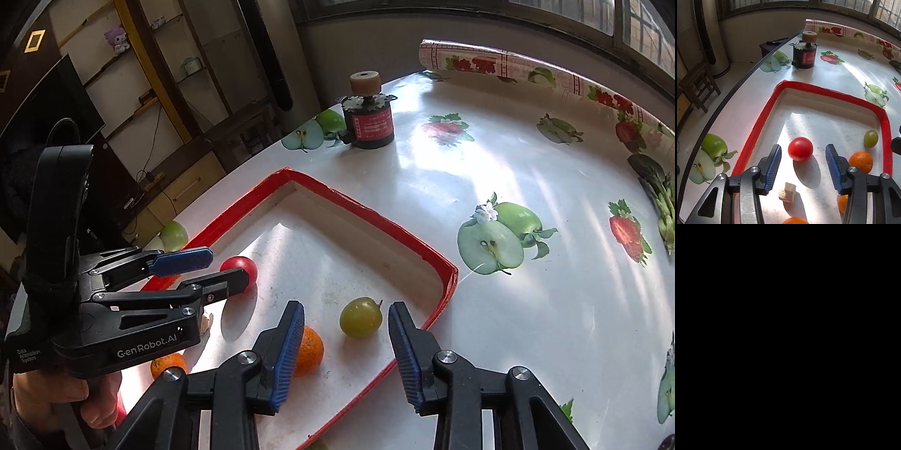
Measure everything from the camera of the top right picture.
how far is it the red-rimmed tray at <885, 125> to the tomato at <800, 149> 0.158 metres
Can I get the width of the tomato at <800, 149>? 0.032 metres
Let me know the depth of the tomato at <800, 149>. 0.137 metres
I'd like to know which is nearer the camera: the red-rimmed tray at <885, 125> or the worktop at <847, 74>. the red-rimmed tray
